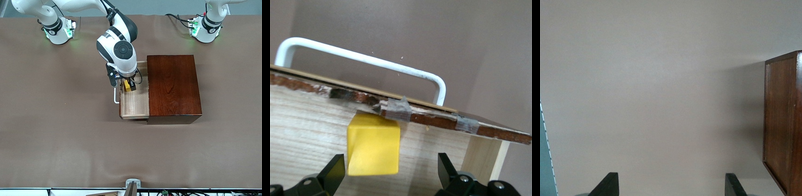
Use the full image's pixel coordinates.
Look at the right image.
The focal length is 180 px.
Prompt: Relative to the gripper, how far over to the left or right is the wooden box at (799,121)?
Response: right: 26.1cm

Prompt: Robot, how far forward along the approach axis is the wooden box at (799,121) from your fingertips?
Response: around 23.0cm

